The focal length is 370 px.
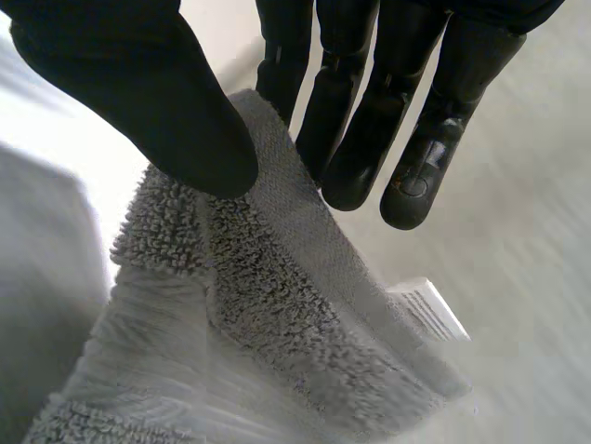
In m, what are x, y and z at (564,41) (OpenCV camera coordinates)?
(0.423, -0.284, 0.573)

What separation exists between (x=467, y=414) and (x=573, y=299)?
214 millimetres

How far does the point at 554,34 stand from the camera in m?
0.581

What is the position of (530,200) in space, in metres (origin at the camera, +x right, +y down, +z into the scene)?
(0.349, -0.032, 0.543)

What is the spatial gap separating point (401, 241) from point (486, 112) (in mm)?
253

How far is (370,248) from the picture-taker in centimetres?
62.8

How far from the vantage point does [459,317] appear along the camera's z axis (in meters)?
0.546

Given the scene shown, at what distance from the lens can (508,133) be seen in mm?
577

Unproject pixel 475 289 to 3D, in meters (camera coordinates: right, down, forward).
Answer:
(0.268, 0.100, 0.547)

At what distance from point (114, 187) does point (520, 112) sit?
0.600 meters

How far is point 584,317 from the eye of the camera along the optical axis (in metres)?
0.484

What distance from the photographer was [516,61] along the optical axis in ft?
1.958

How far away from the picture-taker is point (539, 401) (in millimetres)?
484

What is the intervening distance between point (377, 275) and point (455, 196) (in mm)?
178

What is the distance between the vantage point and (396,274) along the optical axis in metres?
0.600

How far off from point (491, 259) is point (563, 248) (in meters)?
0.092

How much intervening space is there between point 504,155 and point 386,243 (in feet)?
0.749

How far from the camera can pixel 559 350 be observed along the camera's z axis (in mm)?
487

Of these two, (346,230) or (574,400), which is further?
(346,230)
